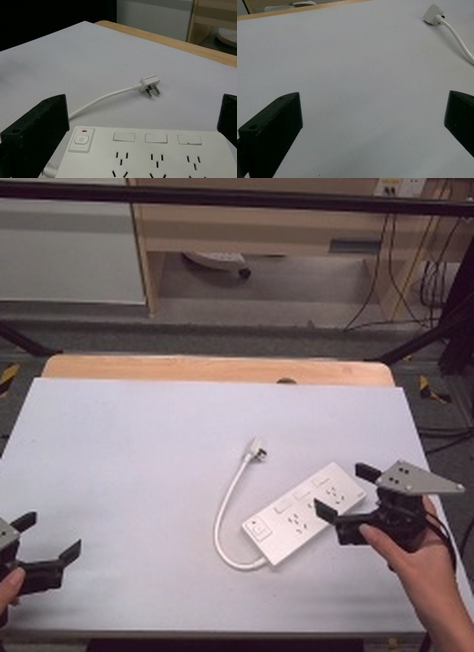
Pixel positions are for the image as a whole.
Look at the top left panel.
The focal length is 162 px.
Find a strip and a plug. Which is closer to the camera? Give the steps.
Strip: pixel (149, 153), depth ≈ 20.2 cm
Plug: pixel (151, 84), depth ≈ 30.8 cm
Compare the depths: 20.2 < 30.8
Closer: strip
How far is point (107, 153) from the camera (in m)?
0.205
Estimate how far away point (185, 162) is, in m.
0.192
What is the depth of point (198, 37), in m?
1.628
